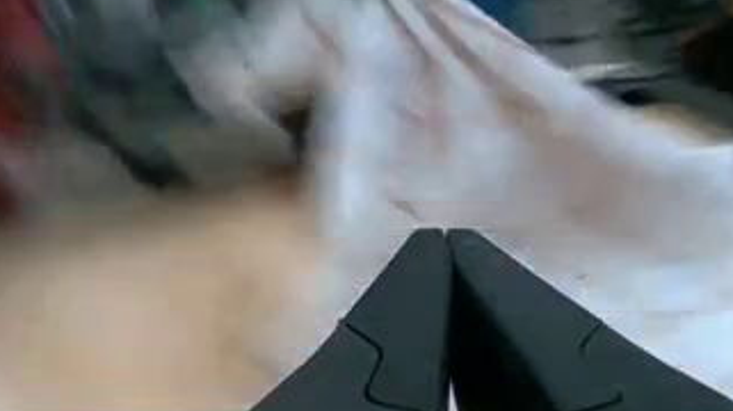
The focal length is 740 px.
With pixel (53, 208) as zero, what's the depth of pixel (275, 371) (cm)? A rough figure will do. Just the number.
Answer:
-40
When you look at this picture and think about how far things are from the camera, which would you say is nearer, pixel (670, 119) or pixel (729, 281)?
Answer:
pixel (729, 281)
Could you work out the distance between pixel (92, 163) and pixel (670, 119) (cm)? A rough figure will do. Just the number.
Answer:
64
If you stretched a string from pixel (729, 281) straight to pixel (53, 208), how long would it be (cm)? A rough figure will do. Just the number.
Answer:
72
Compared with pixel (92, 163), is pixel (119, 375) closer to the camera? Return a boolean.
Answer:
True
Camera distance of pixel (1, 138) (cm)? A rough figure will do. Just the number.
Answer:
83
